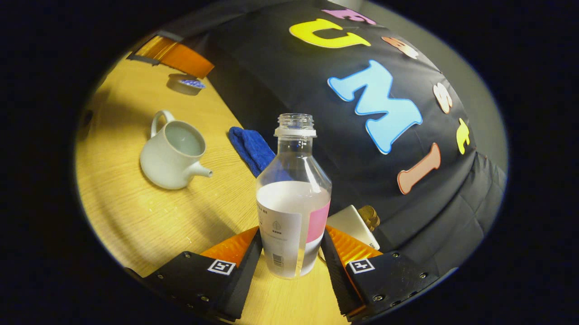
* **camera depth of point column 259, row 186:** 3.8 in.
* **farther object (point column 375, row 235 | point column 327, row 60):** Point column 375, row 235.
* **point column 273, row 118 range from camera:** 17.9 in.
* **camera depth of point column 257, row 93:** 17.2 in.
